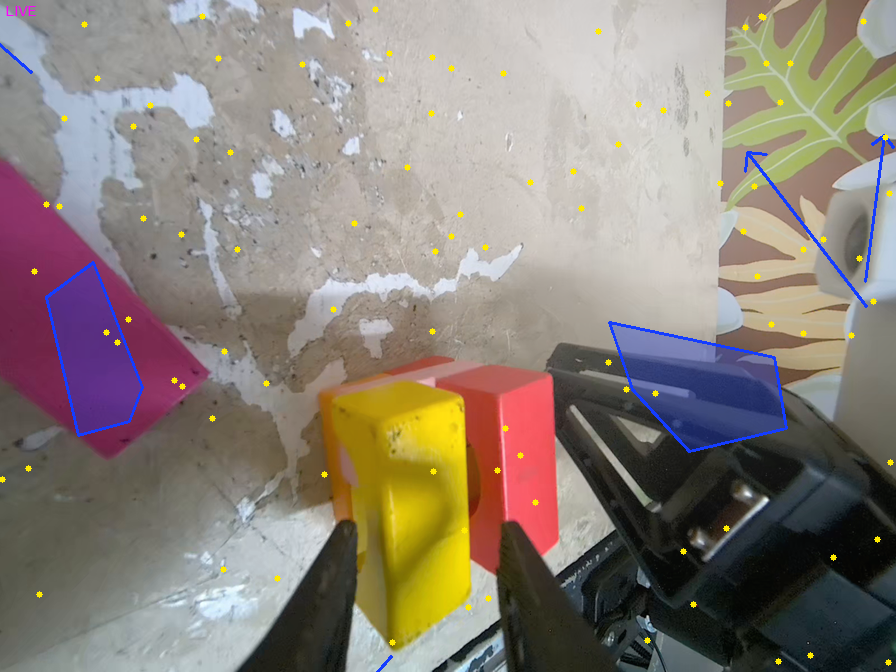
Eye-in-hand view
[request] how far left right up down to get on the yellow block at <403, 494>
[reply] Left: 0.005 m; up: 0.009 m.
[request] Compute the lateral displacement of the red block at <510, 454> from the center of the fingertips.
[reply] Right: 0.027 m.
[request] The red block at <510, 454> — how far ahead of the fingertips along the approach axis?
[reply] 0.029 m.
